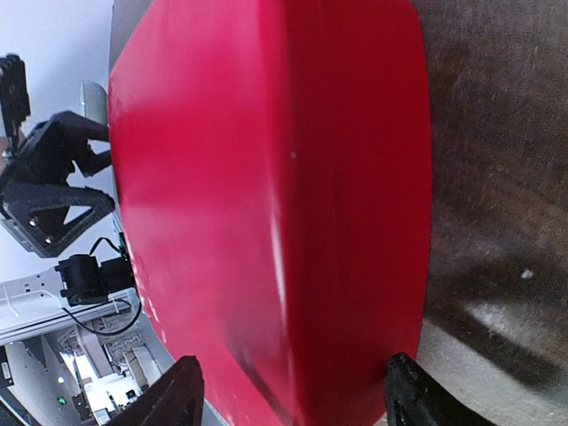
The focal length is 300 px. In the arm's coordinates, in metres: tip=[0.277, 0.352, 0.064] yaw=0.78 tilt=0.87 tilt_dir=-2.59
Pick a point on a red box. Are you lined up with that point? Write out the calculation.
Red box: pixel (266, 204)
Going straight down, the gripper lands at: (293, 372)
Error right in the image ≈ 0.012 m, after correcting for the viewing angle (in raw pixels, the point is left of the landing spot)
Error up in the image ≈ 0.062 m
Image right, in the arm's axes = (cos(yaw), sin(yaw)) = (cos(0.78), sin(0.78)) = (0.711, 0.703)
Image up, in the arm's axes = (-sin(yaw), cos(yaw)) = (-0.703, 0.711)
Move = error right × image right + error up × image up = 0.012 × (0.711, 0.703) + 0.062 × (-0.703, 0.711) = (-0.035, 0.053) m
New position = tip + move = (0.277, 0.352) + (-0.035, 0.053) = (0.242, 0.405) m
Distance to move = √((-0.035)² + 0.053²) = 0.064 m
Lined up (within 0.02 m)? 0.064 ≥ 0.02, so no
